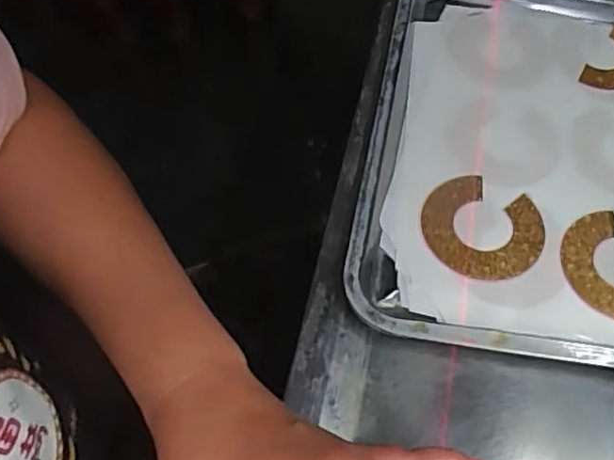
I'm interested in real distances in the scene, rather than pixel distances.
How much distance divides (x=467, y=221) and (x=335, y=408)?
154mm

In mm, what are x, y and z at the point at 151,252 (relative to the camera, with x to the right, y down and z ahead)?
(-78, 12, 353)

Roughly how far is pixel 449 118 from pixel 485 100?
0.112ft

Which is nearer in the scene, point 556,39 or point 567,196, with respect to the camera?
point 567,196

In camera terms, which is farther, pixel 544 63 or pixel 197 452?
pixel 544 63

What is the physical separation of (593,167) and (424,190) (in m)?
0.133

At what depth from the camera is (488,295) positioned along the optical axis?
398mm

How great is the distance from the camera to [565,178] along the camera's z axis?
0.451m

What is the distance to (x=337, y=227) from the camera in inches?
16.84

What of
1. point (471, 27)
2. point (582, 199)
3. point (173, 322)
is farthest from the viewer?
point (471, 27)

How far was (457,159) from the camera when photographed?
46.2cm

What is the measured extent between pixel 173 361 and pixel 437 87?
31.3cm

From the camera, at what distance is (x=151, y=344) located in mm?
312

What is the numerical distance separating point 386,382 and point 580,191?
202mm

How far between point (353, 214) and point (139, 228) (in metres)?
0.135

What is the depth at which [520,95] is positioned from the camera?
0.494 metres

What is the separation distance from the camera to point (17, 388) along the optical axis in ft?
0.981

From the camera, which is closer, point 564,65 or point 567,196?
point 567,196

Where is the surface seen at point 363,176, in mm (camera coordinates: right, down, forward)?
(40, -37, 439)

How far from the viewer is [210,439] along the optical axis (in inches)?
10.89

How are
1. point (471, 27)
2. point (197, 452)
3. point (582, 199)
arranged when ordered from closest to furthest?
1. point (197, 452)
2. point (582, 199)
3. point (471, 27)

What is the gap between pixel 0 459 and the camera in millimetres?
289

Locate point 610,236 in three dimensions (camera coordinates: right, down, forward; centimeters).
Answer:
(21.4, 0.5, 42.3)
